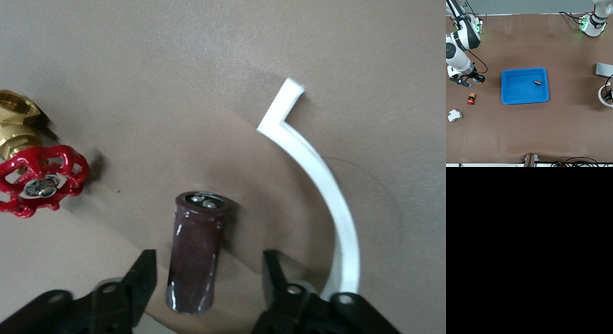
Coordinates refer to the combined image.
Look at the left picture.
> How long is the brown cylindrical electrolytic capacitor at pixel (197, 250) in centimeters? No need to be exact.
7 cm
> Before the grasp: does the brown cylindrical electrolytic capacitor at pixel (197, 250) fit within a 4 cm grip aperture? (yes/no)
yes
